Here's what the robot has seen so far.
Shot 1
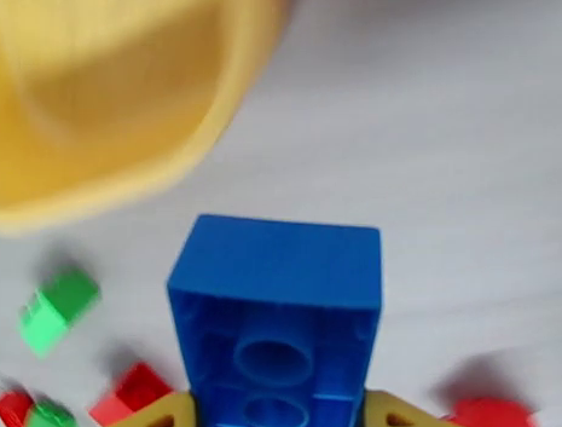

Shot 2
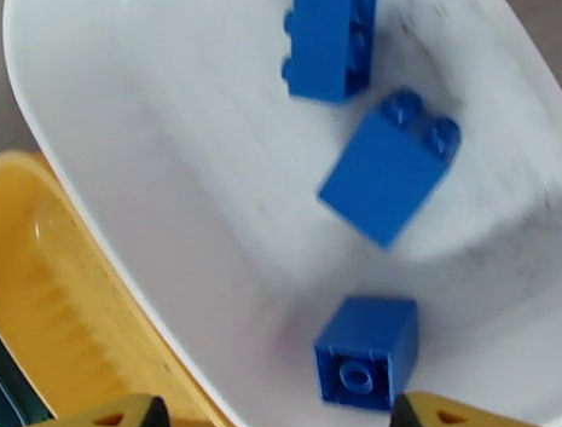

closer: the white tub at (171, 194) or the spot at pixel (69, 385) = white tub at (171, 194)
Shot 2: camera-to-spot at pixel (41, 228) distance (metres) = 0.312
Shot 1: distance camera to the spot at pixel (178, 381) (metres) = 0.270
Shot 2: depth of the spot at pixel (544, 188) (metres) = 0.167
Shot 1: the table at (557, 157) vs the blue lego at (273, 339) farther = table
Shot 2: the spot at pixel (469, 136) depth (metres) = 0.174
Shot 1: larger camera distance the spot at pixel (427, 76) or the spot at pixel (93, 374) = spot at pixel (93, 374)
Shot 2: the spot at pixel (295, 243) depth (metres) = 0.225
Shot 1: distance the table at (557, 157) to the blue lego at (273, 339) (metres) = 0.139
